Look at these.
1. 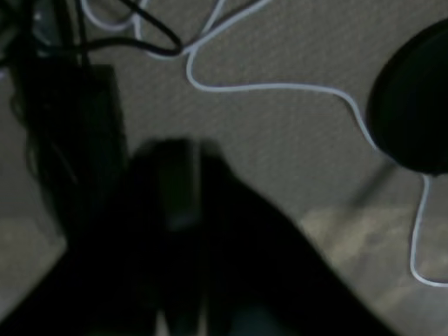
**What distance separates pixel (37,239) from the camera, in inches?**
26.9 in

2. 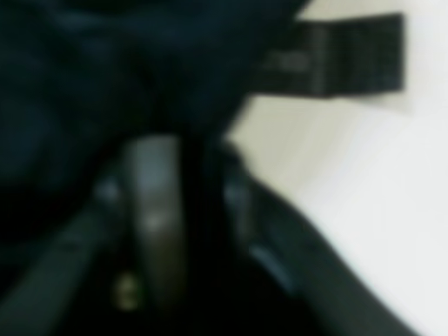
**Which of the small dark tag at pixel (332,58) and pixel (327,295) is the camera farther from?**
the small dark tag at pixel (332,58)

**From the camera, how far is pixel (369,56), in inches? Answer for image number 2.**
5.0 in

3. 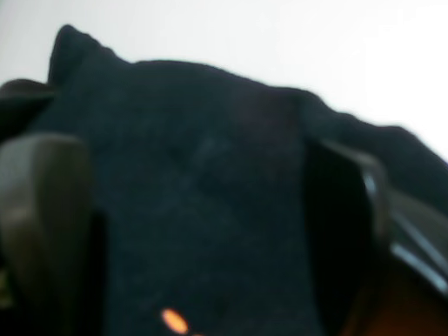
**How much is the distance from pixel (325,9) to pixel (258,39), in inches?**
1.2 in

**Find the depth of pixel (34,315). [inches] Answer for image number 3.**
3.3 in

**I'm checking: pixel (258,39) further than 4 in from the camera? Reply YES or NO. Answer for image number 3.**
YES

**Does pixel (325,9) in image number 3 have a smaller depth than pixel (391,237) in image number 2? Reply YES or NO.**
NO

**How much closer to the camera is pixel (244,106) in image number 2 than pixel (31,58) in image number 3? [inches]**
9.0 in

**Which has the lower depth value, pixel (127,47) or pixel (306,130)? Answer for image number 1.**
pixel (127,47)

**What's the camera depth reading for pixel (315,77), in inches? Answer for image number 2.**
5.0 in

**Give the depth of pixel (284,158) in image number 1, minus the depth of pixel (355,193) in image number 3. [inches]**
23.0 in

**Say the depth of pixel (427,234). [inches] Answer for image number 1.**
30.2 in

